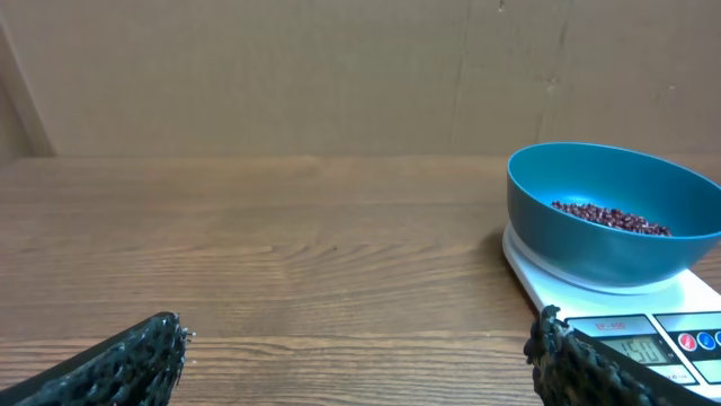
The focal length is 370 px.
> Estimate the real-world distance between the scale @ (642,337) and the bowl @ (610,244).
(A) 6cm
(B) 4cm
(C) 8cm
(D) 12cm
C
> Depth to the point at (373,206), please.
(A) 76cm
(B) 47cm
B
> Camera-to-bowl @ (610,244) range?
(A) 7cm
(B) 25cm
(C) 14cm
B
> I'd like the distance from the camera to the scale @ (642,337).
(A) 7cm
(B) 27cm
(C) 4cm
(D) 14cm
B
